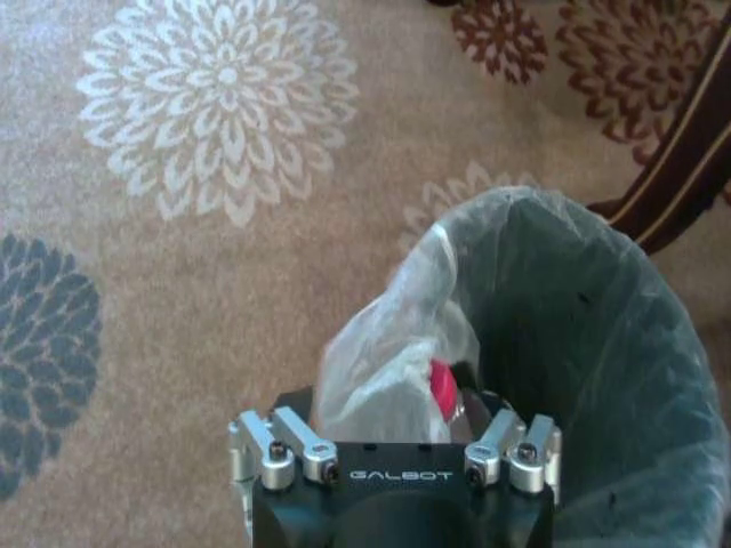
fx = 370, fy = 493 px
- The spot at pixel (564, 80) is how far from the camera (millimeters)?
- 763 millimeters
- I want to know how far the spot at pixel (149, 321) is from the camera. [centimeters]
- 46 centimeters
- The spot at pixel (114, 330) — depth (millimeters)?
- 450 millimeters
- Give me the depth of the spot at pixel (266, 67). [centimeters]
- 64 centimeters
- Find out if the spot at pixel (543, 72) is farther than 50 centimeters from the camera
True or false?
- true
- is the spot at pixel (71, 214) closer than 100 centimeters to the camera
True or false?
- true
